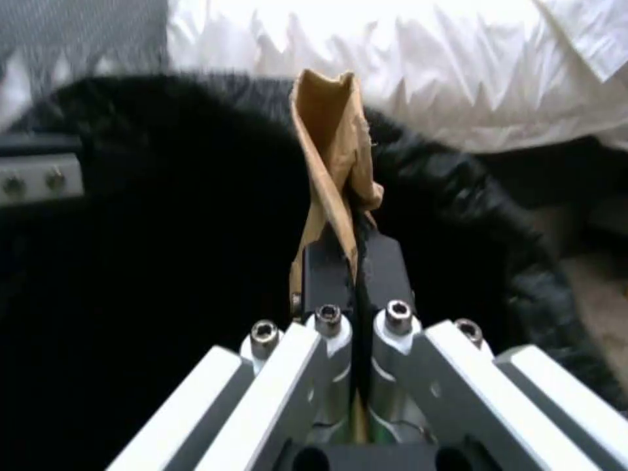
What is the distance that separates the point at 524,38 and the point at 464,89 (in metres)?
0.182

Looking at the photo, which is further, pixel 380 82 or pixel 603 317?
pixel 603 317

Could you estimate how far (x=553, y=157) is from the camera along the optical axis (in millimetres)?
780

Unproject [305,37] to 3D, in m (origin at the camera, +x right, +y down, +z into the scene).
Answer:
(-0.012, -0.237, 0.505)

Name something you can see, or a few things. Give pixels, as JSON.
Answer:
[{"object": "bag", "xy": [163, 229]}]

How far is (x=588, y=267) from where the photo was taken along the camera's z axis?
1.010 meters

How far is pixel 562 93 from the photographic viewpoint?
0.685 m

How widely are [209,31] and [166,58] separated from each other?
2.78 inches

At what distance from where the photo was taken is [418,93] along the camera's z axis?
1.842 feet

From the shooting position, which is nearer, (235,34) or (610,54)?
(235,34)

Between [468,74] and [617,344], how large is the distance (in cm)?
55.4

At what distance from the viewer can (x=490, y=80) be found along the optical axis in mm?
620

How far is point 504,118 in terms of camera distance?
0.657 meters

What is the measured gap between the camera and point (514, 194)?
76.9 cm

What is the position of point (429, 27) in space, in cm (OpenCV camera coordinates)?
(21.2, -28.5, 57.8)

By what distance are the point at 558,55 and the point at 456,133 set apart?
27.3 cm

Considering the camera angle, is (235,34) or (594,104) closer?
(235,34)

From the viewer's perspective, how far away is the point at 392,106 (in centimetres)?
54.5
